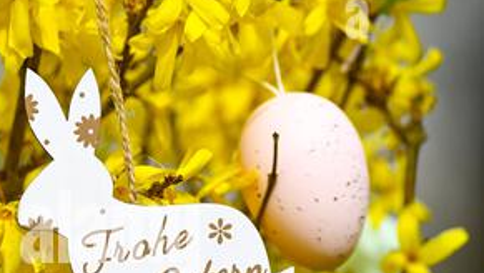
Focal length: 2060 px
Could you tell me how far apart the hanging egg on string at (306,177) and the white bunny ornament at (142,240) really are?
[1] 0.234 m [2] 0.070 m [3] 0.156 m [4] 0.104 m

2

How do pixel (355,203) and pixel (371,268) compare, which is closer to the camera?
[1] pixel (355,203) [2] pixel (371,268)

1

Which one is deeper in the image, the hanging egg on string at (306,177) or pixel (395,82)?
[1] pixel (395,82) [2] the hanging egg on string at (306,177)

1

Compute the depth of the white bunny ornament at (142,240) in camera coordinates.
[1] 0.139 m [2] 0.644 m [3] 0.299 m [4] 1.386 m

2

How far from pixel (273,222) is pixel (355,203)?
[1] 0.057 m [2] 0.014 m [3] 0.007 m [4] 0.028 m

4

